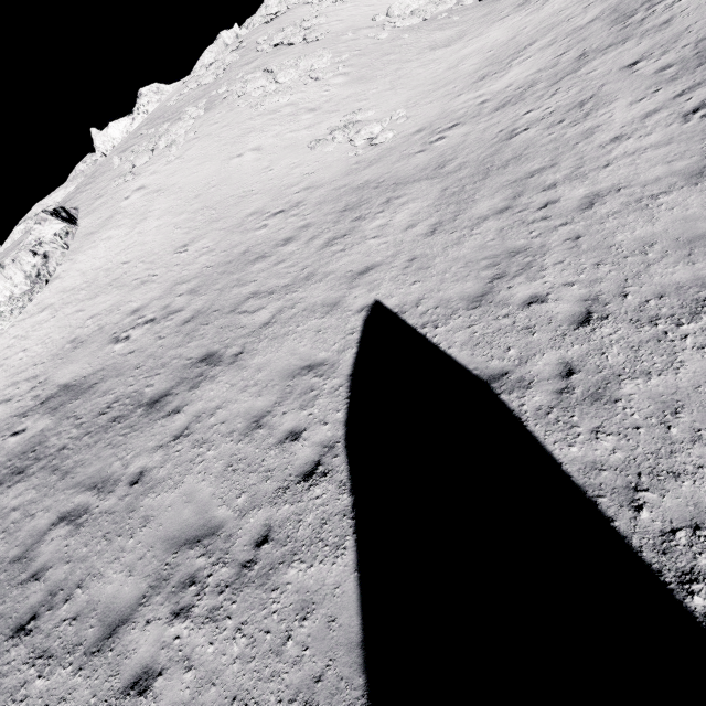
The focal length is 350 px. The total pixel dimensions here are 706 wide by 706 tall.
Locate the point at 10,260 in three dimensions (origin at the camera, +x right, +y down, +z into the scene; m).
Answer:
(-19.54, -5.26, 20.14)

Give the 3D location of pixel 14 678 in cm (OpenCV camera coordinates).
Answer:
(-545, 525, 569)

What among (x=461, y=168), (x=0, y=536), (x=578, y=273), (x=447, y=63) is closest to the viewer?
(x=578, y=273)

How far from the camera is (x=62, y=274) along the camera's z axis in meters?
21.6

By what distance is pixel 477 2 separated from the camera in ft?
91.8

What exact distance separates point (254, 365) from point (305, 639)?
255 inches

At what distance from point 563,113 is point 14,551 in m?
20.7

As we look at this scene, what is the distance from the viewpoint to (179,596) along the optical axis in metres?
5.71

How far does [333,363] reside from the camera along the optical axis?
859cm

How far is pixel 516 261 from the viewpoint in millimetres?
8555

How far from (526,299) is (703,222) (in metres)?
3.66

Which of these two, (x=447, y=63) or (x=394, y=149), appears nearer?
(x=394, y=149)

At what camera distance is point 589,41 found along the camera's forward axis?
51.3 feet

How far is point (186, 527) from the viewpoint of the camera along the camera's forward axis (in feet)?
21.8

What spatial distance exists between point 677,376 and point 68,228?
31.3m

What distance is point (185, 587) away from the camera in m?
5.78

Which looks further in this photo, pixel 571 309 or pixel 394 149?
pixel 394 149

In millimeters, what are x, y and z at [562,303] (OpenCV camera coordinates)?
(4205, -988, 7102)

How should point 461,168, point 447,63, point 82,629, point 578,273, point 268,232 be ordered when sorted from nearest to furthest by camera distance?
point 82,629 < point 578,273 < point 461,168 < point 268,232 < point 447,63

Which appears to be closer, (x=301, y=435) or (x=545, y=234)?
(x=301, y=435)

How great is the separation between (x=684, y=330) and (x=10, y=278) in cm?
2841

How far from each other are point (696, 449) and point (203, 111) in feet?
114

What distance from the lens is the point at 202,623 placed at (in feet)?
17.3
